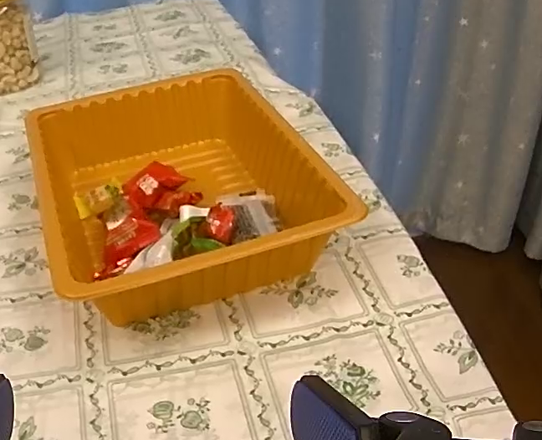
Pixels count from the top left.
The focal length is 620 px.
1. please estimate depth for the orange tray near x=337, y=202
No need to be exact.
About 45 cm from the camera.
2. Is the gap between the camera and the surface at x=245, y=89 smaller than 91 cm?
yes
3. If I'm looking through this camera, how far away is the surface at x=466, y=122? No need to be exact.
Around 146 cm.
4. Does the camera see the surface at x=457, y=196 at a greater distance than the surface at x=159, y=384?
yes
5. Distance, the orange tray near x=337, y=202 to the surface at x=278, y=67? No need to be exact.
84 cm
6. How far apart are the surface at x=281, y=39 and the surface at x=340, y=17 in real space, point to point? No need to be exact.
Close to 13 cm.
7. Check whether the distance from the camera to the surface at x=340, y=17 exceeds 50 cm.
yes
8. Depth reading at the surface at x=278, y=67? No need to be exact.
I'd estimate 123 cm.
